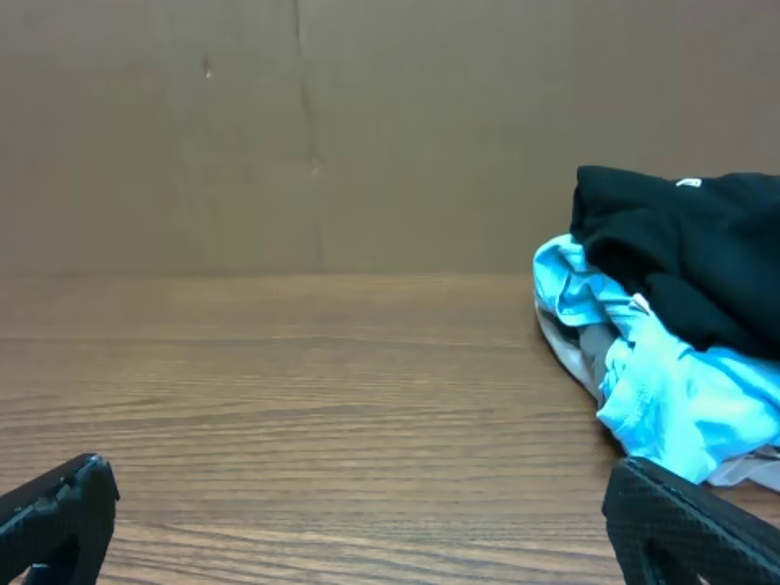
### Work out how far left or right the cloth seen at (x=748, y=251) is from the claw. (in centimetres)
22.7 cm to the right

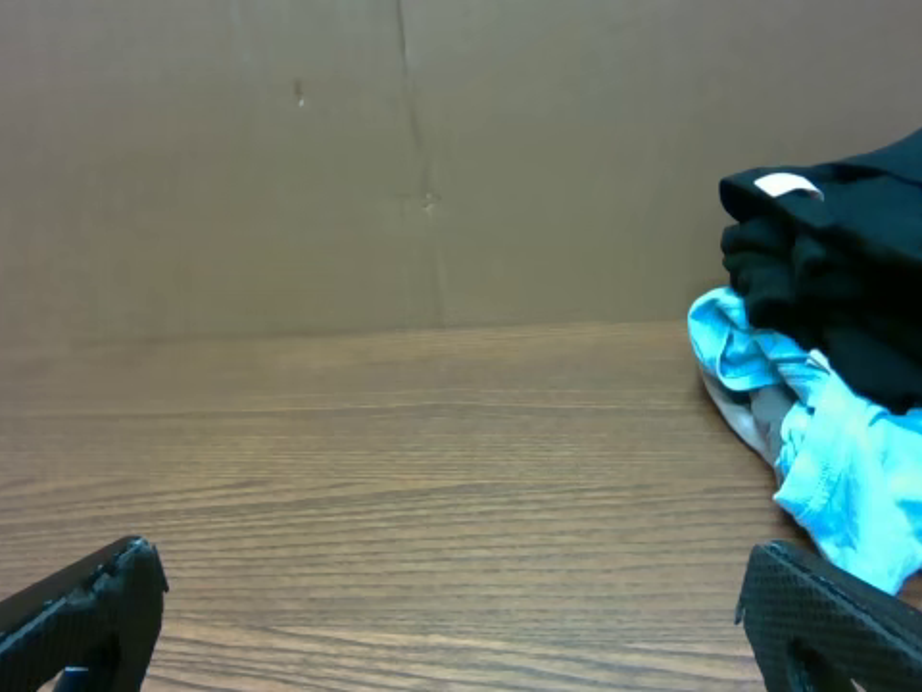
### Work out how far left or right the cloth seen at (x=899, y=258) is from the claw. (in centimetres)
20.0 cm to the right

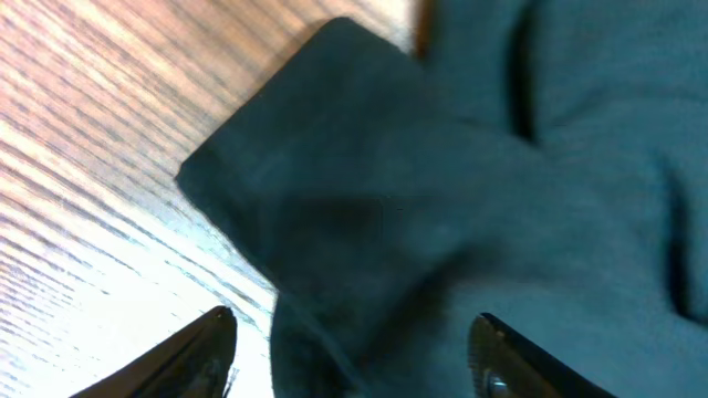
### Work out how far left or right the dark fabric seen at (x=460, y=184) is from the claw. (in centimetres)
3.8 cm to the right

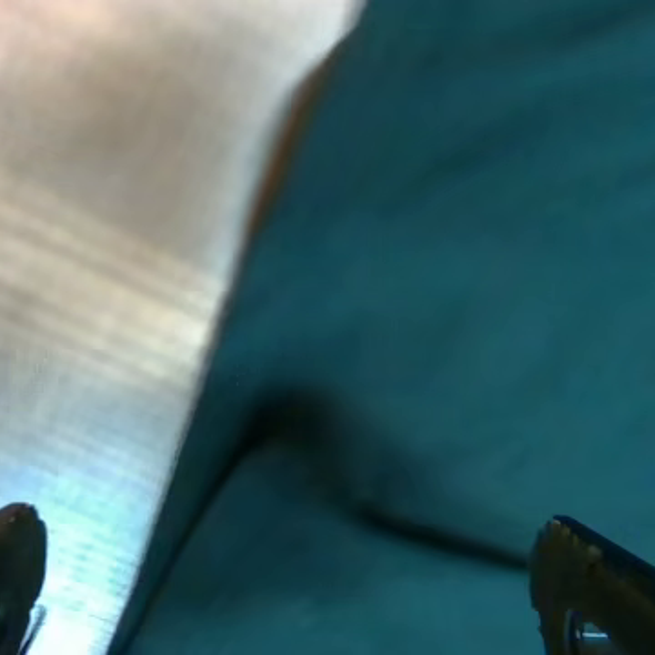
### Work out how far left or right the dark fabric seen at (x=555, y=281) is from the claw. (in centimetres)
7.3 cm to the right

